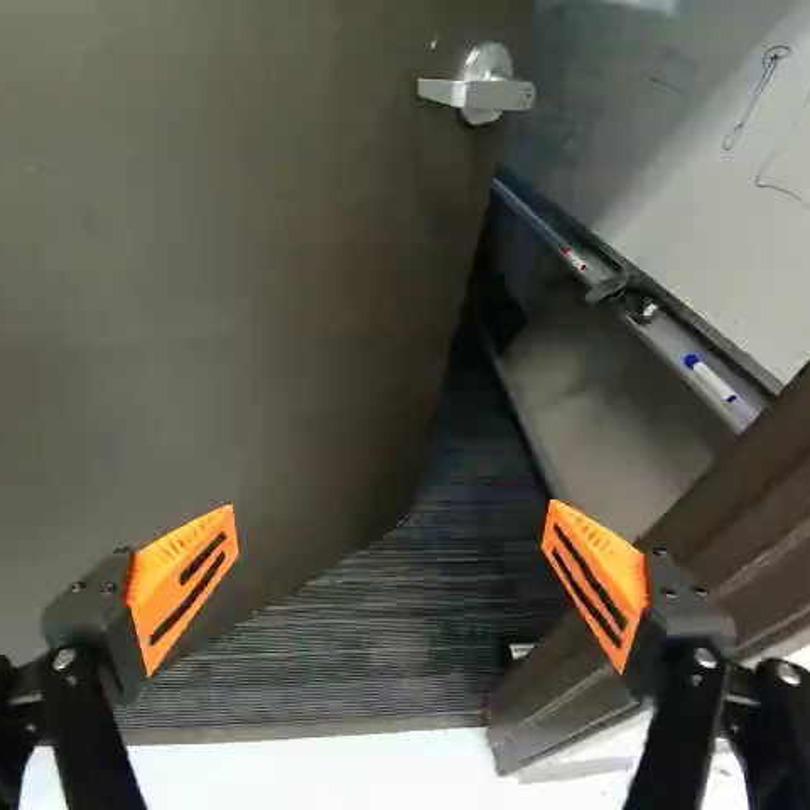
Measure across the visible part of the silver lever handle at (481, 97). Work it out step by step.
Real size ≈ 8.0 cm
Opposite edges: (463, 66), (494, 120)
Size in pixels = sqrt((494 - 463)^2 + (120 - 66)^2) = 62 px
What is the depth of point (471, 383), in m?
1.748
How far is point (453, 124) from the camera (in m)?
0.520
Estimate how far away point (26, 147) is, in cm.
29.5
